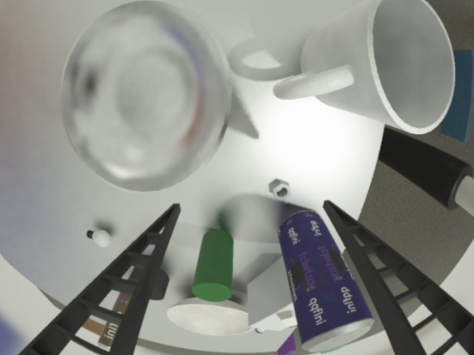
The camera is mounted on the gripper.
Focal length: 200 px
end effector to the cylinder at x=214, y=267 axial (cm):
2.3
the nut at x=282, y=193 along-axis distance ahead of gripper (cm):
7.3
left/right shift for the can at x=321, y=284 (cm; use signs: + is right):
+4.9
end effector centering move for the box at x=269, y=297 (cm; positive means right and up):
(+2.8, -15.8)
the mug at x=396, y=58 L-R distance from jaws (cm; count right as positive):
+11.5
